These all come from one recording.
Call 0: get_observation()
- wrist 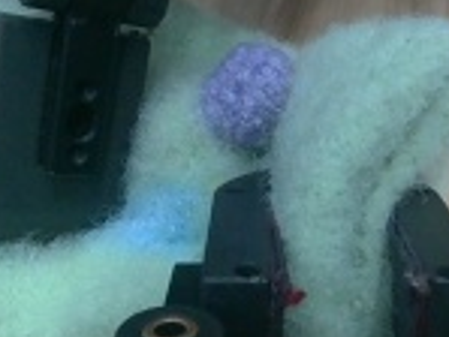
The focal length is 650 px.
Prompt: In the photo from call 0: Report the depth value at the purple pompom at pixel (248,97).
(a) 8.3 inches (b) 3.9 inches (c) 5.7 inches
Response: b

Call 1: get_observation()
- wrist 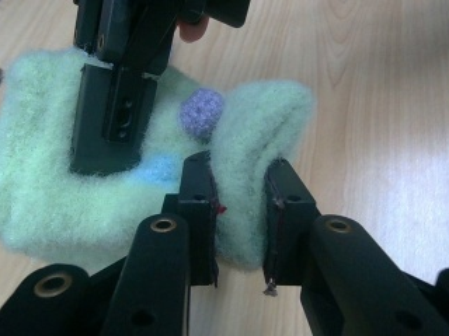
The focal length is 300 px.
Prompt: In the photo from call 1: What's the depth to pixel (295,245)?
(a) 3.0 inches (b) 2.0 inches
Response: a

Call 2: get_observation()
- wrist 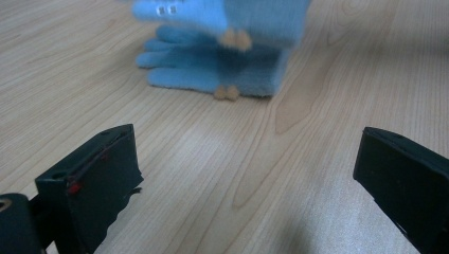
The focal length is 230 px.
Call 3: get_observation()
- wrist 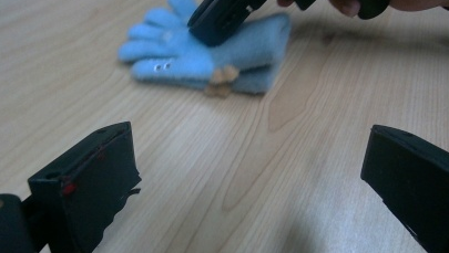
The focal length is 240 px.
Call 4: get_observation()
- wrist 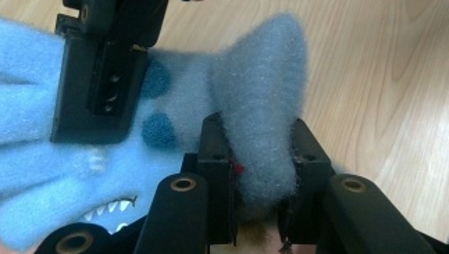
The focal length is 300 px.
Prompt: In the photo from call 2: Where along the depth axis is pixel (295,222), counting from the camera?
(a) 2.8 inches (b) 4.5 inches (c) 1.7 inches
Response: b

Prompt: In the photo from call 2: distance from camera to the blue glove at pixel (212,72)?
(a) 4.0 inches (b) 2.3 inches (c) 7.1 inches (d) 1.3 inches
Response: c

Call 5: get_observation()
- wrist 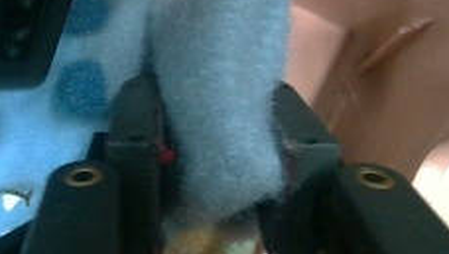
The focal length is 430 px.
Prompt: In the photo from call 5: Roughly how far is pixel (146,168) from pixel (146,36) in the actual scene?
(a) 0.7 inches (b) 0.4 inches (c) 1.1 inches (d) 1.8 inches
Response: d

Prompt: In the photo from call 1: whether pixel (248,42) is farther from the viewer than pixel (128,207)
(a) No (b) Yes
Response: b

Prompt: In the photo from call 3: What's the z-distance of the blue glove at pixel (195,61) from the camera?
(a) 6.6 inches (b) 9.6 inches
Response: a

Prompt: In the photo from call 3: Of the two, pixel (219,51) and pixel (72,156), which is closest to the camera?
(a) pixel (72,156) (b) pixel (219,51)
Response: a

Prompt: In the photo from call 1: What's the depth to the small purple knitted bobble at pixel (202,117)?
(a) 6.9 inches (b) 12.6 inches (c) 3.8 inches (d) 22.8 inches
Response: c

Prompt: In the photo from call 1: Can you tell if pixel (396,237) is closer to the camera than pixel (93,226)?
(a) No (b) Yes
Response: a

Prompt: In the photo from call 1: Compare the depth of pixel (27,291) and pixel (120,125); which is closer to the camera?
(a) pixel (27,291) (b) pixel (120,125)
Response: a

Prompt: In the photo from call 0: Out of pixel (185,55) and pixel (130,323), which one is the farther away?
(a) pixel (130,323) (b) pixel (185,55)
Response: b

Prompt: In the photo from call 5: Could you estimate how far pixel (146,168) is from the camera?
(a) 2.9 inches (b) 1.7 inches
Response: a

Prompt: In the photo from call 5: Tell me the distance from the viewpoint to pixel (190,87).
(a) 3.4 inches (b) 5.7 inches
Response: a

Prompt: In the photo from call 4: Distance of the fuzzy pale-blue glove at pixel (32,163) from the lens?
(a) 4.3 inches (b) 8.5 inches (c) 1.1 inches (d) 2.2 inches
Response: a

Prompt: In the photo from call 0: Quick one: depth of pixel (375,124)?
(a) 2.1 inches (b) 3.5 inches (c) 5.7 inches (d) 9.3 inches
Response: b

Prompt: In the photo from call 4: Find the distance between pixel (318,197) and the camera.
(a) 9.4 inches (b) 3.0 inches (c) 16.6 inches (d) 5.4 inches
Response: b

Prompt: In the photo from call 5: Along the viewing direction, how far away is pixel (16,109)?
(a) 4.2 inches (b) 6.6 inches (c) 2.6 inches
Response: a

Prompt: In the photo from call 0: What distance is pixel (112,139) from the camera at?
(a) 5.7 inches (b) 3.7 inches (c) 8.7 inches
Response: b

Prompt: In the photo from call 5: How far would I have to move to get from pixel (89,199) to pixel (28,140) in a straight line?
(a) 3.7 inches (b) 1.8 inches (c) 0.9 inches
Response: b

